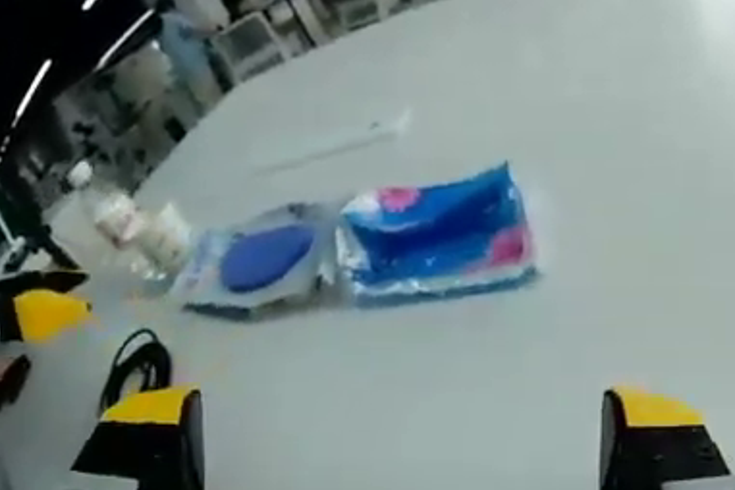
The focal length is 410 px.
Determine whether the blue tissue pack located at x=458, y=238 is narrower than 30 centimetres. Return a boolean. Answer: True
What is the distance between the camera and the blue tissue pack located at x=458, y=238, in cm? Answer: 27.5 centimetres.
